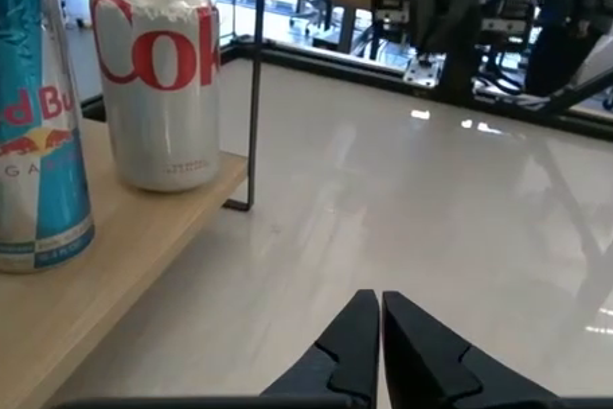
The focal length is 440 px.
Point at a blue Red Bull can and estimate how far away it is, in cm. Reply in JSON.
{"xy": [19, 137], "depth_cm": 17.1}
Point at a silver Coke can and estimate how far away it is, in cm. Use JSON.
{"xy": [161, 88], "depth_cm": 23.1}
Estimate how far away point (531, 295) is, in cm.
32.1
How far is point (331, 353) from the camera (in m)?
0.072
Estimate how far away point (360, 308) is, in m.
0.093
